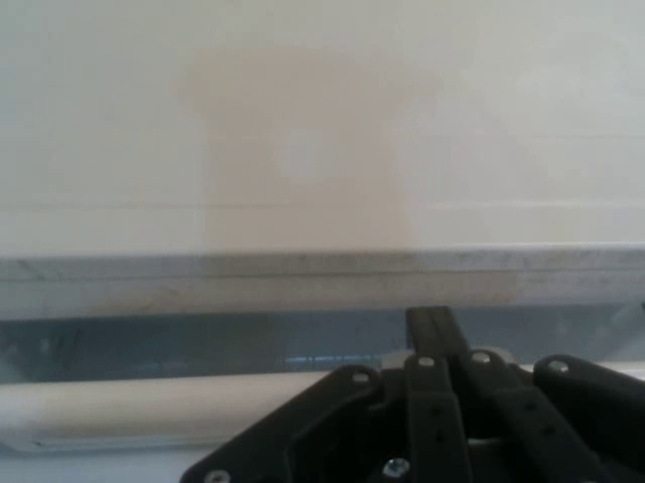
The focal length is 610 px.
Measure how far the handle at (152, 408) and pixel (274, 157) are from each other. Spell it out.
ten centimetres
Estimate the distance from the camera to pixel (35, 191). Spell it out.
twenty-two centimetres
Is the handle at (152, 408) nearer to the camera than pixel (466, 169), or the other way round?
the handle at (152, 408)
how far pixel (35, 191) from pixel (466, 169)
Spell it out.
sixteen centimetres
